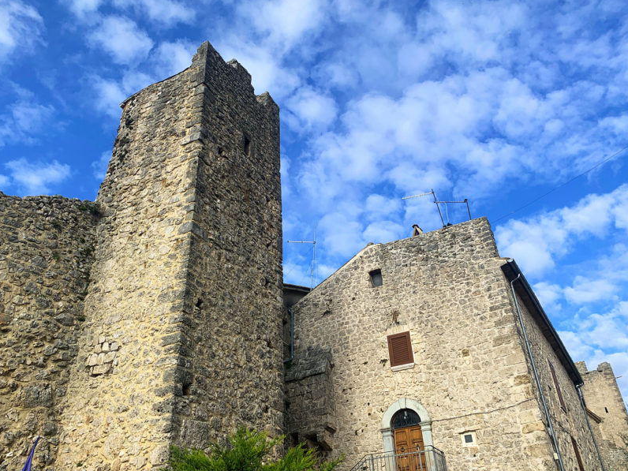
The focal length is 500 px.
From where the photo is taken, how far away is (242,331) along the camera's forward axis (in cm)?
951

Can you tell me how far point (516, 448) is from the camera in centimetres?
1049

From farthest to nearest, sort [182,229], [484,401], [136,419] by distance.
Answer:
[484,401] → [182,229] → [136,419]

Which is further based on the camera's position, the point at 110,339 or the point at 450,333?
the point at 450,333

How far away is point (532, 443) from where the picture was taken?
10.4m

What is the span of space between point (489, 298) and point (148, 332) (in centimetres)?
794

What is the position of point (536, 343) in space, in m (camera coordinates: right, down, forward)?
(6.00, 2.91, 13.69)

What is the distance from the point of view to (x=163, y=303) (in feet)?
27.0

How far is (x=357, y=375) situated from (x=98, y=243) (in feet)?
23.2

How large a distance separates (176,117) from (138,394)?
5693 mm

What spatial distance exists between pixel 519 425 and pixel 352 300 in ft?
17.0

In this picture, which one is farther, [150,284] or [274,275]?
[274,275]

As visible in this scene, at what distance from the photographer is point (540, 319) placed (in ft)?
49.0

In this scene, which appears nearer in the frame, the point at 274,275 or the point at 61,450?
the point at 61,450

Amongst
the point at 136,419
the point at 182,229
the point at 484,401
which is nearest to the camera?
the point at 136,419

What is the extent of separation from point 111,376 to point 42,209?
3.67 m

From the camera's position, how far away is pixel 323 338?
549 inches

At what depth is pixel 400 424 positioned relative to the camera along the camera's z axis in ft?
39.4

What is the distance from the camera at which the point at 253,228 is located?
10964mm

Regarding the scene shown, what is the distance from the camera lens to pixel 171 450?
701 cm

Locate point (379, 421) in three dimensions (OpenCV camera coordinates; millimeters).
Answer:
(1583, 4484, 12154)

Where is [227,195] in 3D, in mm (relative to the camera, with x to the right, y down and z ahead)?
(-1780, -828, 10304)

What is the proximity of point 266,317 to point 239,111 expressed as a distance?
4.87 m
